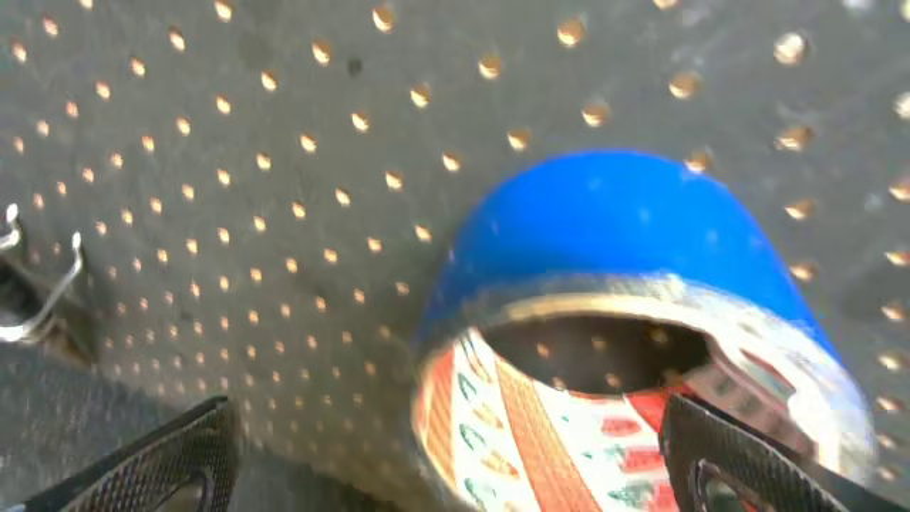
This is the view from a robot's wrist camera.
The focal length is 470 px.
Q: How do I get my jaws over to the tape roll seen at (624, 297)? Need all three directions.
(1) left by 3.0 cm, up by 3.0 cm, back by 0.4 cm
(2) left by 3.0 cm, down by 3.0 cm, back by 0.4 cm
(3) right by 3.0 cm, down by 3.0 cm, back by 0.4 cm
(4) right by 3.0 cm, up by 3.0 cm, back by 0.4 cm
A: 4
